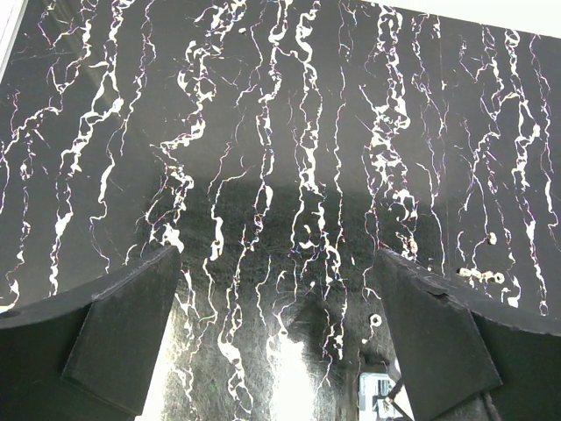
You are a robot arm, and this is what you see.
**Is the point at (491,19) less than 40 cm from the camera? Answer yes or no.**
no

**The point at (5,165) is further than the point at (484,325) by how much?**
about 32.4 cm

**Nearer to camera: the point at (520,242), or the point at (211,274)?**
the point at (211,274)

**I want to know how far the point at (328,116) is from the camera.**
about 47.2 cm

